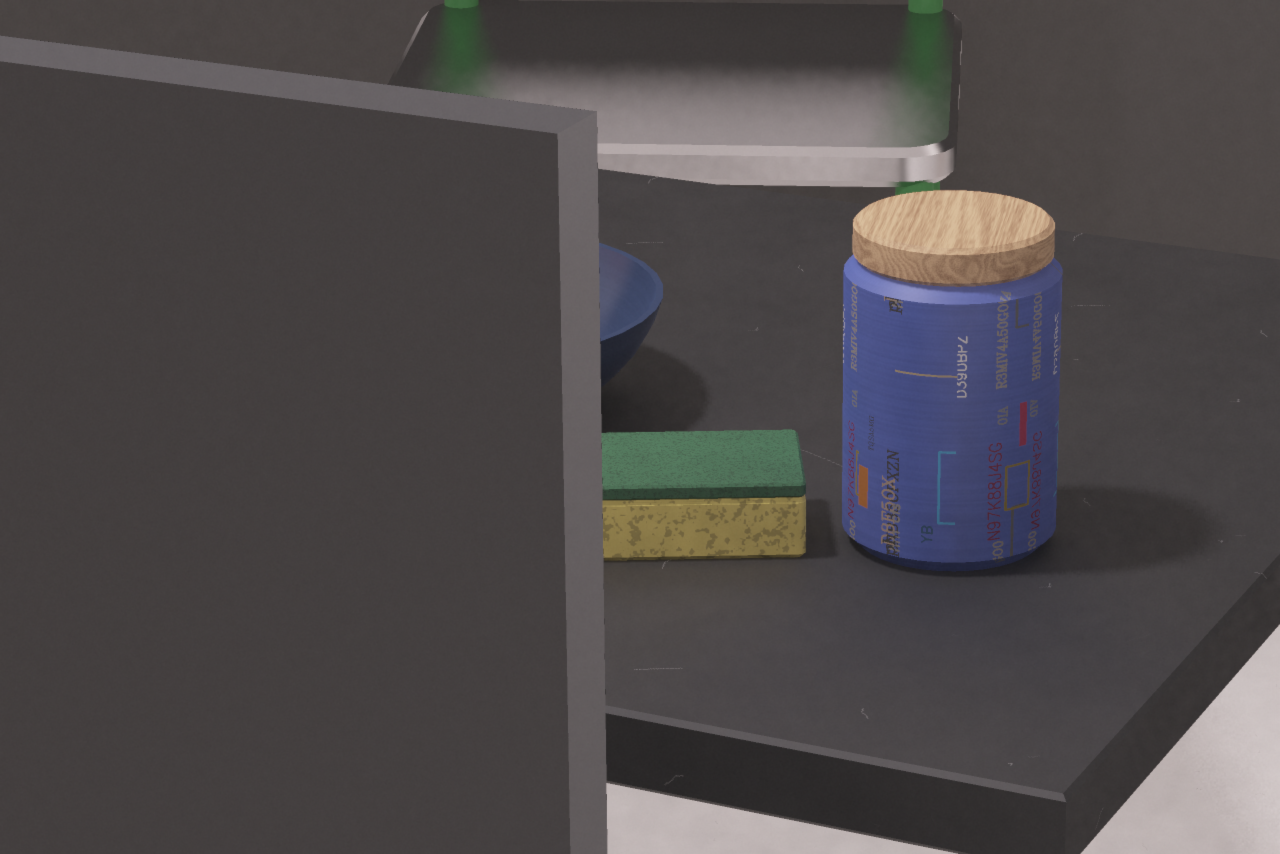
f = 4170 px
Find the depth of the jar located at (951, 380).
1.54 m
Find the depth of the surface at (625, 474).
1.58 m
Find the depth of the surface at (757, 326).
1.84 m
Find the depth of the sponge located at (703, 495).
1.57 m
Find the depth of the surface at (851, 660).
1.49 m
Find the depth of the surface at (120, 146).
1.00 m
